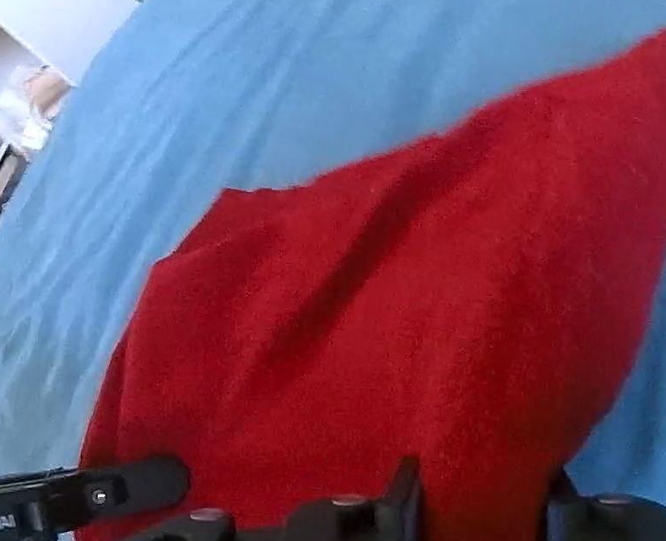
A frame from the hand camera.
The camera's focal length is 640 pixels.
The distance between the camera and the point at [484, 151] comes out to 0.20 metres.
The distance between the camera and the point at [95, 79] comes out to 0.71 metres.
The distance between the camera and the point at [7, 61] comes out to 1.06 metres.
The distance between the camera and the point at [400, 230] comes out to 0.21 metres.
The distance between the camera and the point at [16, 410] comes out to 0.41 metres.
